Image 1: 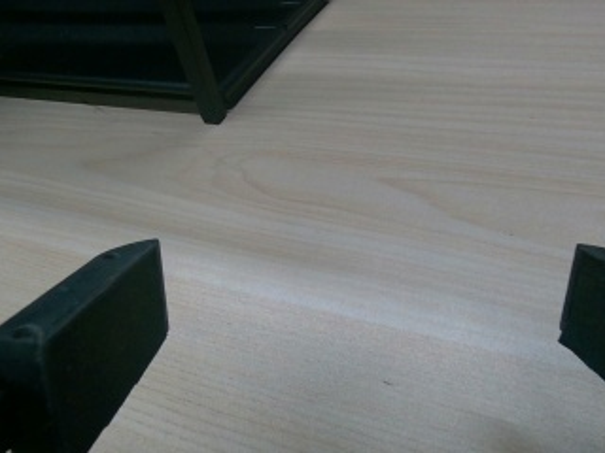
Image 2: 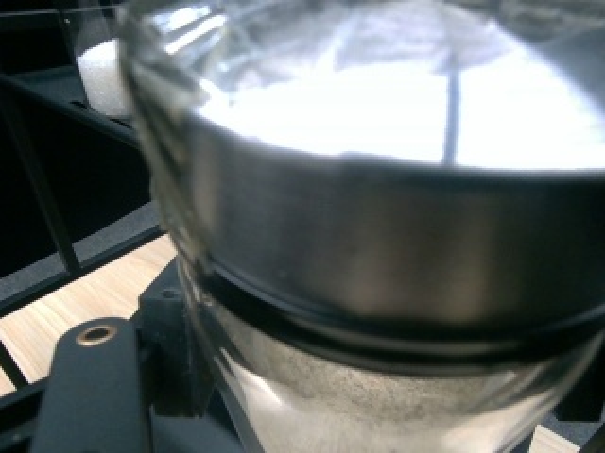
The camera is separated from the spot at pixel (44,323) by 490 millimeters.
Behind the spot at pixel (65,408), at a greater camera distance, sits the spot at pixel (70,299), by 468 millimeters.
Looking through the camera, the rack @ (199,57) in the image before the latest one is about 304 millimeters away.
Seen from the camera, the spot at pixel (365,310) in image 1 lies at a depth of 192 millimeters.
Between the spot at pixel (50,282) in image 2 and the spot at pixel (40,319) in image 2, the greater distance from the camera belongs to the spot at pixel (40,319) in image 2.
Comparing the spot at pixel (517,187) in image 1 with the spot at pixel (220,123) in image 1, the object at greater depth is the spot at pixel (220,123) in image 1.
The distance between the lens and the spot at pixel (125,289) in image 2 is 539 millimeters.
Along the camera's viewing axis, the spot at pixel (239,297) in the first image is 208 millimeters out.
